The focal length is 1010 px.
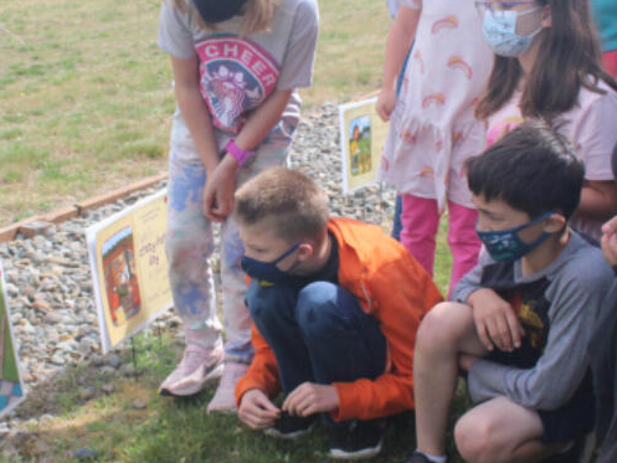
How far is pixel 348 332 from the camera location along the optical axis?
314cm

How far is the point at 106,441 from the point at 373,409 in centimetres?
92

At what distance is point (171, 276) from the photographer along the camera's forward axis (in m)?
3.65

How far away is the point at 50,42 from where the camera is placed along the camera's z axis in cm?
1094

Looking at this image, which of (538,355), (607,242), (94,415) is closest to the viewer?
(607,242)

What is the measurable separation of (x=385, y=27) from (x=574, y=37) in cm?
872

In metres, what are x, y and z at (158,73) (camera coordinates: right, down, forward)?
(-1.40, -1.46, 9.22)

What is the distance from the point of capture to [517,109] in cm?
329

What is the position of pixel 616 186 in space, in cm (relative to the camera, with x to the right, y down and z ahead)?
(89, -13, 302)

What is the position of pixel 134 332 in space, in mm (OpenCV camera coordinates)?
(-678, 389, 3912)

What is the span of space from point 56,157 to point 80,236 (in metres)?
1.57

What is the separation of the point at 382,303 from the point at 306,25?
0.96 metres

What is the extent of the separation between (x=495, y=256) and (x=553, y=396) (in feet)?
1.32

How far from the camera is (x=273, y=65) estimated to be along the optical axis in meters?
3.35

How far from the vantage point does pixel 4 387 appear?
3257mm

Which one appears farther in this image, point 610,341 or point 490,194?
point 490,194

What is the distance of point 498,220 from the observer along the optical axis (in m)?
2.77

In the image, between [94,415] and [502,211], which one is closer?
[502,211]

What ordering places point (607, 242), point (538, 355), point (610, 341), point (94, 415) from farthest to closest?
1. point (94, 415)
2. point (538, 355)
3. point (607, 242)
4. point (610, 341)

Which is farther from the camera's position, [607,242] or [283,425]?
[283,425]

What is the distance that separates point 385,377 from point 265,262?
54 centimetres

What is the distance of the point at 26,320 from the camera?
169 inches

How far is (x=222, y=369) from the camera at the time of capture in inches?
146
